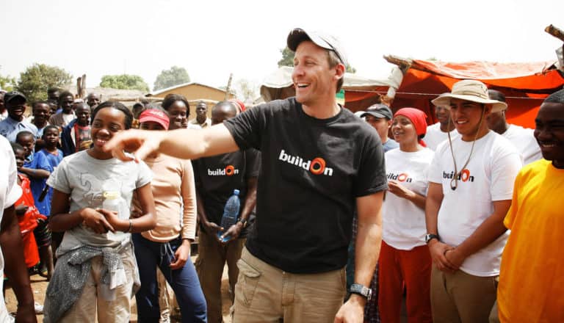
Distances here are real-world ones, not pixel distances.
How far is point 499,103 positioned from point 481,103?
14cm

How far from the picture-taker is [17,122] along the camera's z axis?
19.9ft

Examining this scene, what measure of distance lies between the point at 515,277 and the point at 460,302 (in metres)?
0.68

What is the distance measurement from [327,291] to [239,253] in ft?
6.36

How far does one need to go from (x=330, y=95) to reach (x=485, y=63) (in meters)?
7.18

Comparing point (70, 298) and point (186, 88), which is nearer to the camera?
point (70, 298)

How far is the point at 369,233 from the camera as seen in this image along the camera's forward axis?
2.20 m

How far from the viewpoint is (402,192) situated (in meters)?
3.60

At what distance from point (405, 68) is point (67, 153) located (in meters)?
5.91

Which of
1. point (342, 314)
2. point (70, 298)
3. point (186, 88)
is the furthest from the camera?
point (186, 88)

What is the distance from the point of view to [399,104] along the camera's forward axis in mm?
8375

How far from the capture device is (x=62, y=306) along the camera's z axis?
252 cm

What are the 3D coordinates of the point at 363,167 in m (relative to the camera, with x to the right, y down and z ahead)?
(0.44, 0.03, 2.18)

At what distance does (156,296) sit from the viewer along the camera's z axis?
132 inches

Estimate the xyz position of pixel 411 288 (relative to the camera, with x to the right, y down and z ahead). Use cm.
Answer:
(118, 115, 366)

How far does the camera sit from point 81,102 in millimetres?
7031

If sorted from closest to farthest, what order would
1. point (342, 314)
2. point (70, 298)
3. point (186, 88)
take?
point (342, 314) → point (70, 298) → point (186, 88)

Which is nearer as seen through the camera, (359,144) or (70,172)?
(359,144)

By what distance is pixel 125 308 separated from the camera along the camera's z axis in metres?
2.77

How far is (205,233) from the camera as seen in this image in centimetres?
394

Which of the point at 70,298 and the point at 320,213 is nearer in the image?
the point at 320,213

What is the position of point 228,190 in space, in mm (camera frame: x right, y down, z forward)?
(-534, 287, 3988)

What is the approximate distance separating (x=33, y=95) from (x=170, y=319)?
41831mm
